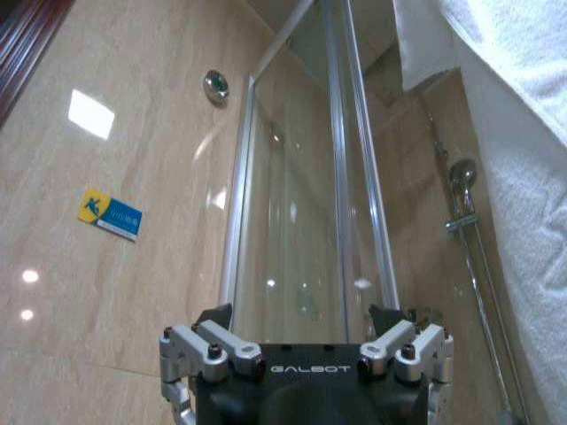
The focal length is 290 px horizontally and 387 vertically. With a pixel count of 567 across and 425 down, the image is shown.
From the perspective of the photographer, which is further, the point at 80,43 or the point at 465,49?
the point at 80,43

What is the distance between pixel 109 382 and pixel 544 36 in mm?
817

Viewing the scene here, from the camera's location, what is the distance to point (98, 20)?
2.534 feet

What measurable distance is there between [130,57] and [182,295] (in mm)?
525

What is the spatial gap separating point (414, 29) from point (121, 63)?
0.74 meters

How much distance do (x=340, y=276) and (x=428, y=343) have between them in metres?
0.36

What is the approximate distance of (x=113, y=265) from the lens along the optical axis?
621mm

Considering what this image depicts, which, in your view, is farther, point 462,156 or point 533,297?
point 462,156

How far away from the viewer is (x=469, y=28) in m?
0.43

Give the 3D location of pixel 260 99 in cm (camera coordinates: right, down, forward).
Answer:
(-9.6, -31.8, 104.8)

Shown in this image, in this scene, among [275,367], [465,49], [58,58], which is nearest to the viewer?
[275,367]

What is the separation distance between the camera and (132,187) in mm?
701

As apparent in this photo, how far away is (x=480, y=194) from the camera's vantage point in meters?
1.16

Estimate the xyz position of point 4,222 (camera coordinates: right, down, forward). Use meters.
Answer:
(-0.515, 0.010, 0.524)

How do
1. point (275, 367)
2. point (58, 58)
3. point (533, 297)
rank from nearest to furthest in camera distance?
1. point (275, 367)
2. point (533, 297)
3. point (58, 58)

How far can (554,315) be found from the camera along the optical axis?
0.30m

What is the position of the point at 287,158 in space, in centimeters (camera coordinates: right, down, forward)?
(0.3, -12.3, 82.9)

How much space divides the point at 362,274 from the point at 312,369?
382 mm

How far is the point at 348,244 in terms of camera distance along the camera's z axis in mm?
514

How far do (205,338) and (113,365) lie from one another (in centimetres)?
54.9

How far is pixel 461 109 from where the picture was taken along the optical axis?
1332 millimetres

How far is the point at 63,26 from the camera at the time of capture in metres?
0.70

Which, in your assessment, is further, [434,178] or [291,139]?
[434,178]
